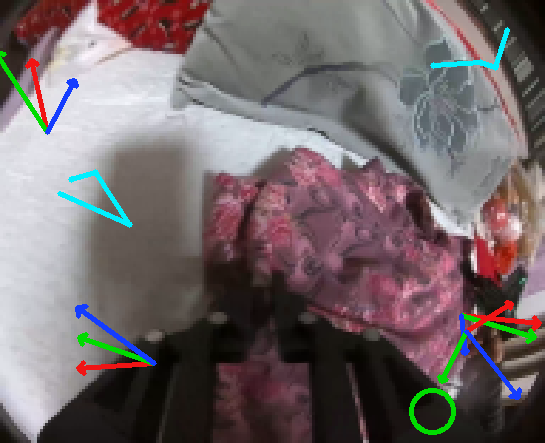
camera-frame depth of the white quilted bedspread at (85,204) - 11.3 cm
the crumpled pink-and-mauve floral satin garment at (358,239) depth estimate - 14.8 cm
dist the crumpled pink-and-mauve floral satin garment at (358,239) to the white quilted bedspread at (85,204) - 20.8 cm
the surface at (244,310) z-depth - 8.4 cm
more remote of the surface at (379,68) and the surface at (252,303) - The surface at (379,68)
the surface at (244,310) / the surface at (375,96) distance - 20.9 cm
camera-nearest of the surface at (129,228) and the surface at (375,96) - The surface at (129,228)
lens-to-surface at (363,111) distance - 17.4 cm
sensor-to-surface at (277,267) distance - 11.6 cm
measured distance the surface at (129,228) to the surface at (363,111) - 23.1 cm
